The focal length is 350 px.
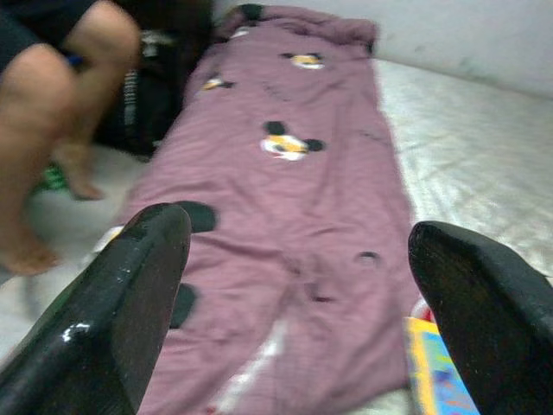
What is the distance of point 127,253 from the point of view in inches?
2.68

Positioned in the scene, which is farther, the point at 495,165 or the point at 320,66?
the point at 320,66

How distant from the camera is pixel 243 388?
319 millimetres

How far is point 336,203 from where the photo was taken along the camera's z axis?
605 millimetres

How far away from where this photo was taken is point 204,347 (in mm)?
373

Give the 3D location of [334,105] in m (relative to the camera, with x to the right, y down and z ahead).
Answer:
(0.143, -0.259, 0.901)

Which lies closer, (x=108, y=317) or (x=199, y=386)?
(x=108, y=317)

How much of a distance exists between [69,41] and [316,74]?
62.5 centimetres

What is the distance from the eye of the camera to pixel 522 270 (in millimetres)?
66

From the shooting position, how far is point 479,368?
0.234 ft

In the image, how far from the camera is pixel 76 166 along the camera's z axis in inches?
38.17

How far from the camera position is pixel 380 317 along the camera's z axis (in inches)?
15.92

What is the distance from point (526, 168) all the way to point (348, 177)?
1.823ft

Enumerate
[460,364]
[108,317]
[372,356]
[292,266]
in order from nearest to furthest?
[108,317] < [460,364] < [372,356] < [292,266]

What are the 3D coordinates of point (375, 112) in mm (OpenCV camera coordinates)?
(252, -245, 915)

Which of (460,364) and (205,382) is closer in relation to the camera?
(460,364)

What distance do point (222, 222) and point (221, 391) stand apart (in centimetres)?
25.7

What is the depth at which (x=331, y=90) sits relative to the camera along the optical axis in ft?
3.169

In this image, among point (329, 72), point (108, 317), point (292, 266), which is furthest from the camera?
point (329, 72)

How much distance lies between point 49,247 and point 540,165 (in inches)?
51.18

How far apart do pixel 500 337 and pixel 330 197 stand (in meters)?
0.554

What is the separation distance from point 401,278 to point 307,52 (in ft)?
2.848

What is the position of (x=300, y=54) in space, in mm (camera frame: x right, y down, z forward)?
(68, -479, 1107)
